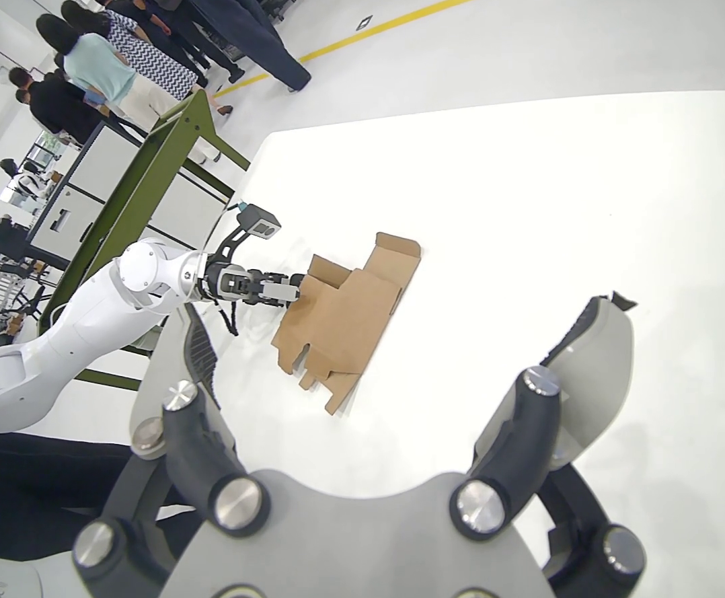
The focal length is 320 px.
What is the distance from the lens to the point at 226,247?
496mm

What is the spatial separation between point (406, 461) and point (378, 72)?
215.9cm

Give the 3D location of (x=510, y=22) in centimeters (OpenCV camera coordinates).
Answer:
(67.4, -126.3, 134.2)

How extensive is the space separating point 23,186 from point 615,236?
459.5 cm

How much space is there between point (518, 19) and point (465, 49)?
26.1 centimetres

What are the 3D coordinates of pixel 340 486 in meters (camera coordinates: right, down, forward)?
(-0.026, 0.209, 0.366)

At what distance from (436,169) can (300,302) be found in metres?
0.266

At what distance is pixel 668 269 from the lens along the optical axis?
246 mm

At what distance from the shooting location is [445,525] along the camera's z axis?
0.057 metres

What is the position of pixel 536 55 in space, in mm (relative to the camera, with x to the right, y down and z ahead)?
(694, -977, 1189)

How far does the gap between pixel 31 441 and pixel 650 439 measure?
43.29 inches

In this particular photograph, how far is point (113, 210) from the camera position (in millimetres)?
926

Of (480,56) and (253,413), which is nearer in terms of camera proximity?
(253,413)

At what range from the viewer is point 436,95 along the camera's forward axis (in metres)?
1.462

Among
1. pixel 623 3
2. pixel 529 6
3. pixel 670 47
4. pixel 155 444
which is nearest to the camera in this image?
pixel 155 444

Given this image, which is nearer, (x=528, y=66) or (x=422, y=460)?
(x=422, y=460)

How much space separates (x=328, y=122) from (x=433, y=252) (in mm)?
1925

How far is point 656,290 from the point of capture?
0.247 metres

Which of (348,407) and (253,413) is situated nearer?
(348,407)

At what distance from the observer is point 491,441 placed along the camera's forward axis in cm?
7.2

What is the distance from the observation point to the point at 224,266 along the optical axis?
46.0 cm

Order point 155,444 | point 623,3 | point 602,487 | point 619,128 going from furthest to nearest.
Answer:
1. point 623,3
2. point 619,128
3. point 602,487
4. point 155,444

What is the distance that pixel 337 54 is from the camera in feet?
7.561
